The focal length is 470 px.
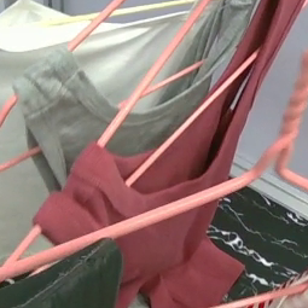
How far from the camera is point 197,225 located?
0.537 m

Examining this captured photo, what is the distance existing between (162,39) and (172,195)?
143 millimetres

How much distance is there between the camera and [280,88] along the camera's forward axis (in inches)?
30.42

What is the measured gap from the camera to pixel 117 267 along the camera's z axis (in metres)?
0.155

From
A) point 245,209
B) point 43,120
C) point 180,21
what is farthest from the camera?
point 245,209

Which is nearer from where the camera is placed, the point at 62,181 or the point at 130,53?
the point at 62,181

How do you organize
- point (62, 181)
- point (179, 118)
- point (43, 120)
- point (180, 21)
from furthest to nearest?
point (180, 21), point (179, 118), point (62, 181), point (43, 120)

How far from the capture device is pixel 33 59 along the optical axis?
1.284 ft

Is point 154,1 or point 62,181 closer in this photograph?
point 62,181

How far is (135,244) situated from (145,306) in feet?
0.713

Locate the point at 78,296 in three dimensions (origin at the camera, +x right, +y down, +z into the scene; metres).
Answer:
(-0.018, 0.035, 0.117)

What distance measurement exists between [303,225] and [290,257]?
76mm

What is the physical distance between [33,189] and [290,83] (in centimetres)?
44.5

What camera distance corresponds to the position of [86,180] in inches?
10.17

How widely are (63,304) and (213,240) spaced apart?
0.615 meters

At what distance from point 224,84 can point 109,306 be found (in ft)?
0.892

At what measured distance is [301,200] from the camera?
80.2cm

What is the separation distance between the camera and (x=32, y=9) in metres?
0.403

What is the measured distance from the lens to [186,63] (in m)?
0.407

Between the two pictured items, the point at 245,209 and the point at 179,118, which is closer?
the point at 179,118

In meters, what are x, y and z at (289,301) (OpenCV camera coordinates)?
(0.081, 0.089, 0.269)

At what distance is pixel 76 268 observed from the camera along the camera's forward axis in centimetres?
11.8

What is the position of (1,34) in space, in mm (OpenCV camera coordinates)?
(-106, -84, 368)
